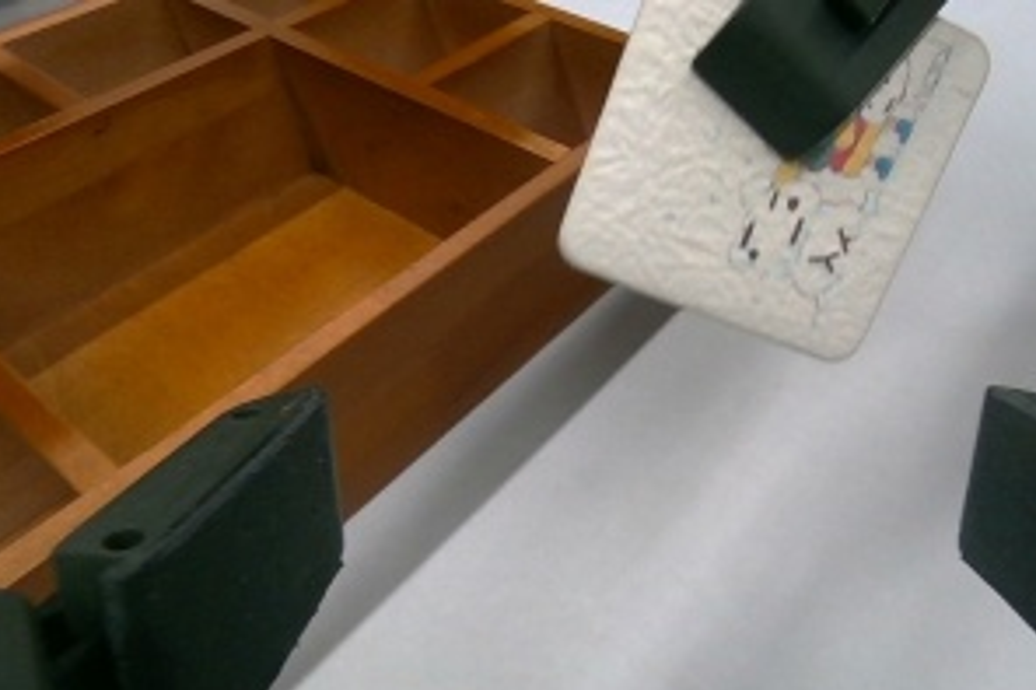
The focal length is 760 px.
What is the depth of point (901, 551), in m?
0.181
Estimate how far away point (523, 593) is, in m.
0.175
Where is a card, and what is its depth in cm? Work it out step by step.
Pixel: (771, 173)
Edges: (610, 88), (925, 204)
Span in the image = √((925 - 610)² + (204 - 88)²) = 336 px
Physical span ≈ 5.7 cm
Distance = focal length × physical span / span in the image = 760 × 5.7 / 336 = 12.9 cm
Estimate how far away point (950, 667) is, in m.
0.164
